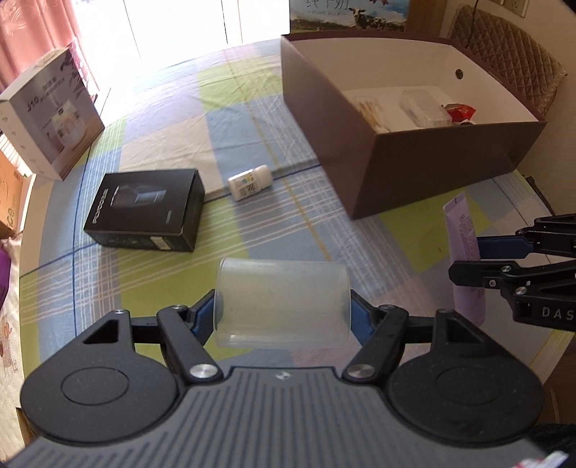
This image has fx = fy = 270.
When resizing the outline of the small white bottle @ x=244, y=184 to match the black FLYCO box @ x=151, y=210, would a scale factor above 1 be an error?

No

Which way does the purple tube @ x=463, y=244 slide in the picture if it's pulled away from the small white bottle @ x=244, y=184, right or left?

Right

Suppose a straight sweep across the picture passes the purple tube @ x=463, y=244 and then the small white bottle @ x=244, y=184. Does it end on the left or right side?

Left

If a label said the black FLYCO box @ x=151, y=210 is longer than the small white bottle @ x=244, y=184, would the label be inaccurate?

No

